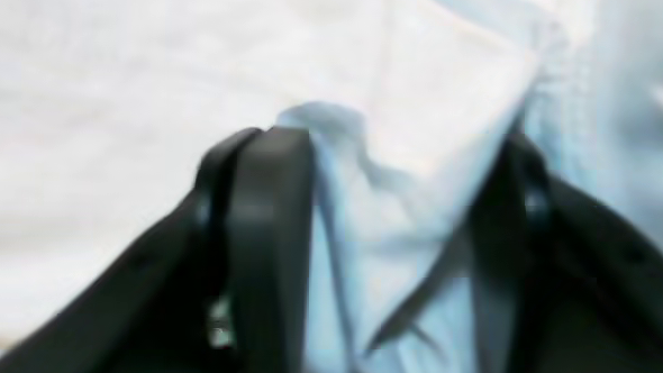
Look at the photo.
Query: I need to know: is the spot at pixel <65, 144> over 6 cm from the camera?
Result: yes
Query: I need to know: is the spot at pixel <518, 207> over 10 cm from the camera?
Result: no
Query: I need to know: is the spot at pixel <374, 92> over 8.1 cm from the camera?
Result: yes
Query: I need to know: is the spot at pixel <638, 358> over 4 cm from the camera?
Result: yes
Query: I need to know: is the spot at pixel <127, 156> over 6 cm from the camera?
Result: yes
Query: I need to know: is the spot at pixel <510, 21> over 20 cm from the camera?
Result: no
